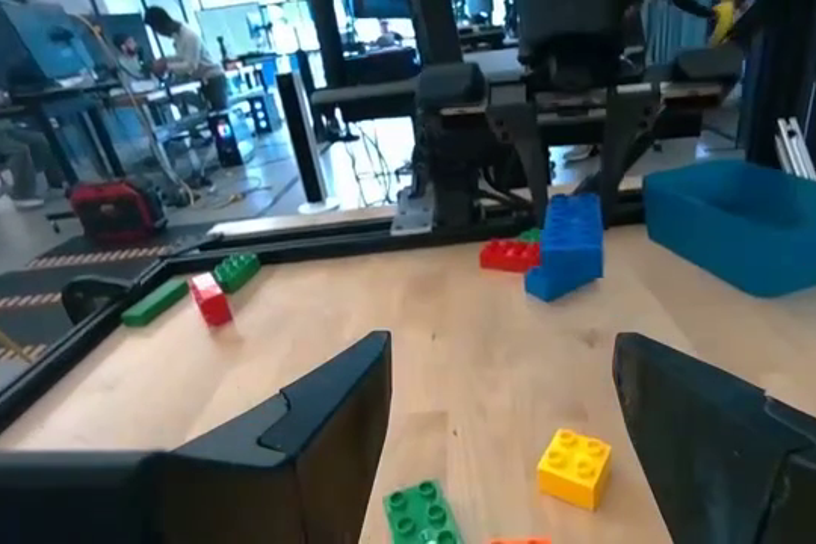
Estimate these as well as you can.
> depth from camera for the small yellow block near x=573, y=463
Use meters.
0.267 meters
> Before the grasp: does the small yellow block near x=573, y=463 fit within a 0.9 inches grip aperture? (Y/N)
N
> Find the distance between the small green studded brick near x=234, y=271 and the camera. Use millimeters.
554 millimeters
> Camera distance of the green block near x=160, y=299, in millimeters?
521 millimeters
